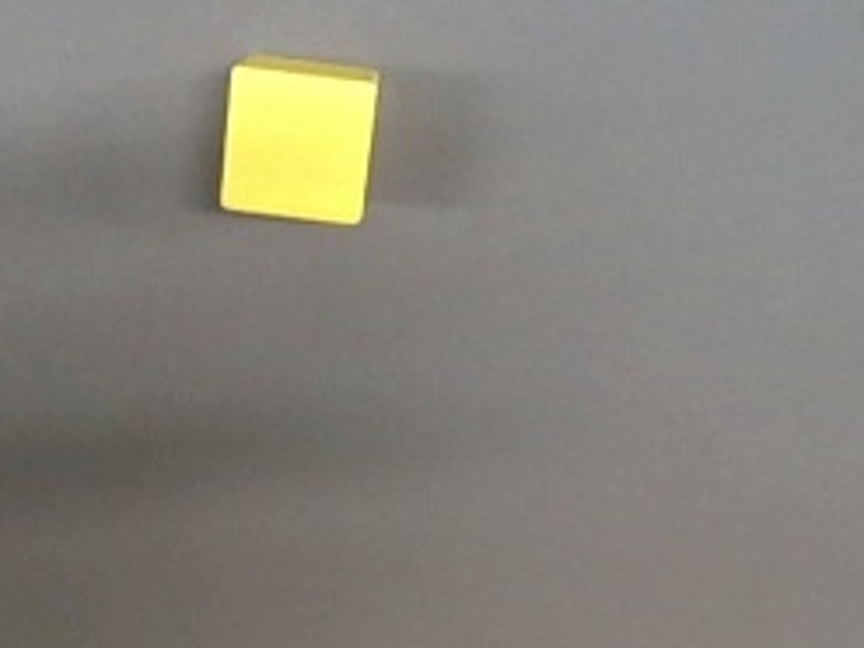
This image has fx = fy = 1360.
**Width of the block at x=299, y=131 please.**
I'd estimate 4.9 centimeters.

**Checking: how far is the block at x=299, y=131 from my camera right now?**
Maybe 46.9 centimeters.

